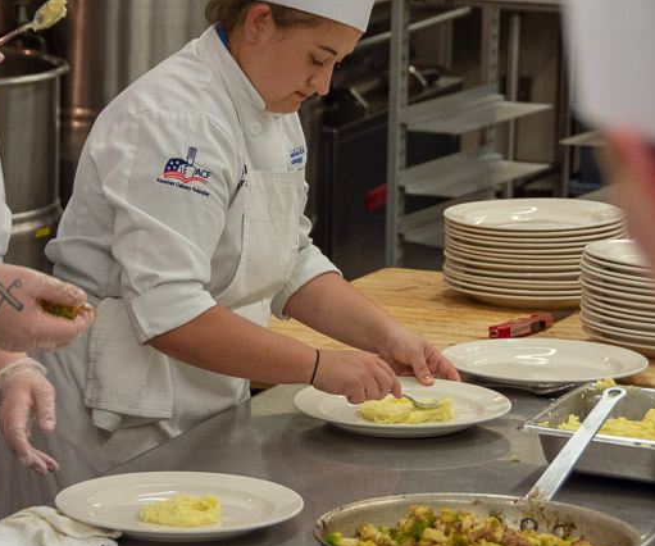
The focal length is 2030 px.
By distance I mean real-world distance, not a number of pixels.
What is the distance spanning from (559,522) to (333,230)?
21.1 ft

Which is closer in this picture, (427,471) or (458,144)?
(427,471)

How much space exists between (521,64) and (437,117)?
13.3 feet

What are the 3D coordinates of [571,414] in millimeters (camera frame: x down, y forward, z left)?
(209, 2999, -360)

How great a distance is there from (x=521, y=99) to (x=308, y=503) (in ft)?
30.9

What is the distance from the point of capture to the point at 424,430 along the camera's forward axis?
3.10 m

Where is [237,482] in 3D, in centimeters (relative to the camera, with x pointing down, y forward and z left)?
(28, 269, 12)

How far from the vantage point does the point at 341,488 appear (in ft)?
9.12

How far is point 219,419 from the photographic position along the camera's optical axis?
3.34 m

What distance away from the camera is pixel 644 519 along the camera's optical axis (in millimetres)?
2591

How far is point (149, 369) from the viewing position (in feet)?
11.4

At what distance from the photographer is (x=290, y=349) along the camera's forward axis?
3.26 meters

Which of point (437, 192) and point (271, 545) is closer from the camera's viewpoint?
point (271, 545)

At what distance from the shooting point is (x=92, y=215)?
11.6 ft

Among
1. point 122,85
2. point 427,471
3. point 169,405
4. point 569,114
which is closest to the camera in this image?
point 427,471

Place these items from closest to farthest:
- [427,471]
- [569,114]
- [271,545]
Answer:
[271,545] < [427,471] < [569,114]

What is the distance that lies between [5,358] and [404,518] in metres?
1.09

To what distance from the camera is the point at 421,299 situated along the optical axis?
467 centimetres

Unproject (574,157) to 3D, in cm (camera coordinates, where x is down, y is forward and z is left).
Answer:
(-67, 1175, -143)

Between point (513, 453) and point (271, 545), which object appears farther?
point (513, 453)

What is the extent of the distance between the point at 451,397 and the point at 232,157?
0.55 metres

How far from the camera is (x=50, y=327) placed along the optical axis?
9.16ft

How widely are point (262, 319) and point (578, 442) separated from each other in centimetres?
117
